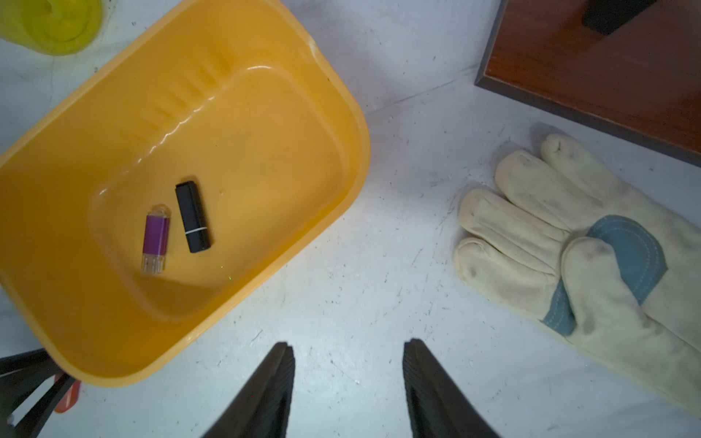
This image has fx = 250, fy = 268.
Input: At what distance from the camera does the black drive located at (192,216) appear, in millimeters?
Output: Roughly 208 mm.
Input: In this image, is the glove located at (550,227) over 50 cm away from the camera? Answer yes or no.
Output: No.
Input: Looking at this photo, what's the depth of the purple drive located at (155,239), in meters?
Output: Roughly 0.210 m.
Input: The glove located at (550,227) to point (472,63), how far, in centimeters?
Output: Roughly 14.9 cm.
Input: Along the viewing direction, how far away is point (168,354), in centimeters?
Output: Roughly 15.2 cm.
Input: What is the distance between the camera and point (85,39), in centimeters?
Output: Roughly 22.3 cm.
